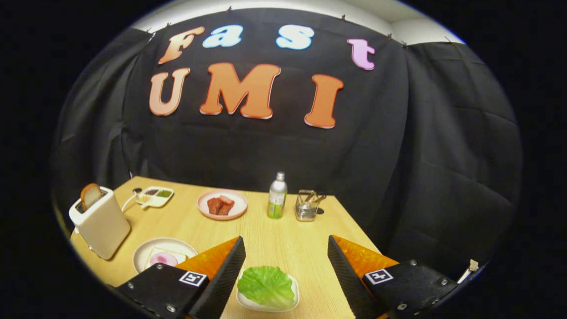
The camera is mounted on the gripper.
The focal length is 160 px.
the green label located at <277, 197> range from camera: 54.0 centimeters
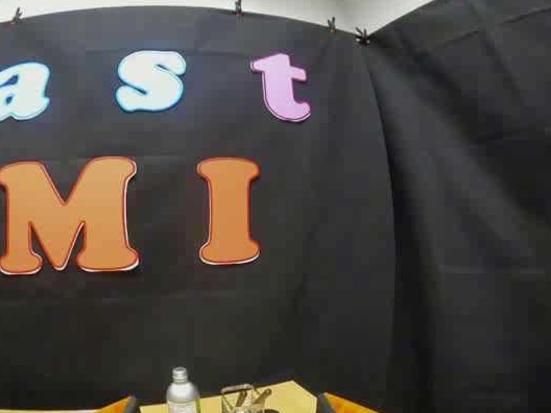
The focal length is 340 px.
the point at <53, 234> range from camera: 69.1 centimeters
